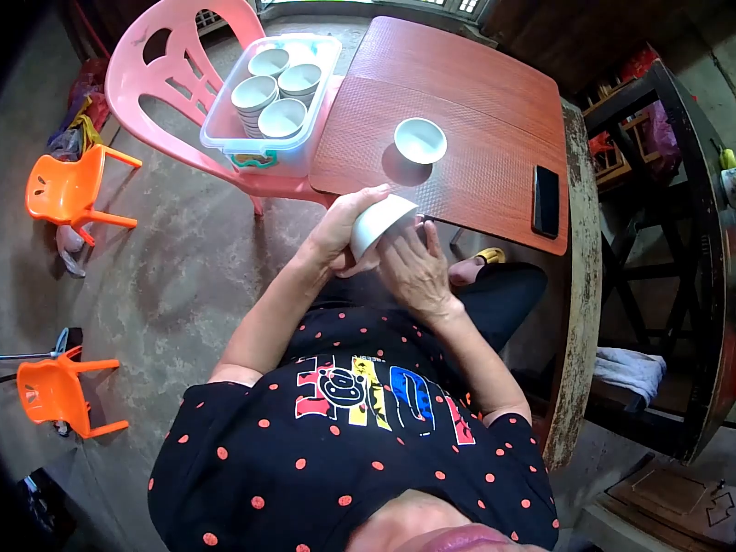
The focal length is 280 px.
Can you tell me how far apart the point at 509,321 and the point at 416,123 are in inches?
17.32

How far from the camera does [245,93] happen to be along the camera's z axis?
1.532ft

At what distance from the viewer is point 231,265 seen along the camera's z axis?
3.318 feet

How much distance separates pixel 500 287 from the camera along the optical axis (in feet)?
1.770

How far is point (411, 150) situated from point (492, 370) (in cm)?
39.8

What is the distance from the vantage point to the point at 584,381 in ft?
1.793

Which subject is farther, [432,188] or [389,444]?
[432,188]

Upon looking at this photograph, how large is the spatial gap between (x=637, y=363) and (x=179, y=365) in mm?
1625

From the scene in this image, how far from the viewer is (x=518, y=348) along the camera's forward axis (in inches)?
41.34

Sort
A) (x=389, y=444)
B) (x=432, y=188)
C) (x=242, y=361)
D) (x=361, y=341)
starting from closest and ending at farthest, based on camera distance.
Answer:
(x=389, y=444), (x=242, y=361), (x=361, y=341), (x=432, y=188)

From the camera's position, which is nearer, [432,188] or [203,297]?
[432,188]

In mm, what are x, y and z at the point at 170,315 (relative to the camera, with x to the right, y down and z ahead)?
(-825, 164, 958)

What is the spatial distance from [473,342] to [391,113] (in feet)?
1.540

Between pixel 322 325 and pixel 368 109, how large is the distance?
1.432ft

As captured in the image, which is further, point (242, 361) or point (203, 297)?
point (203, 297)

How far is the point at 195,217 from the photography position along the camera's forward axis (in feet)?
3.297

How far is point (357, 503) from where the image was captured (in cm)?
14.5

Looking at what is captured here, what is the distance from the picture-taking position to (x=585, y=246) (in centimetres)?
57.2

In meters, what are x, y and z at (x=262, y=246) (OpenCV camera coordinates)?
(-0.404, -0.110, 1.020)

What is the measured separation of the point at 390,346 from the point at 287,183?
0.440m

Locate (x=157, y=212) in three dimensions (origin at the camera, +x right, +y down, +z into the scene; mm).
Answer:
(-957, -280, 989)

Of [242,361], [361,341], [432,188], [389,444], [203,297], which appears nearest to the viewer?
[389,444]

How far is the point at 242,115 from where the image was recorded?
1.629 ft
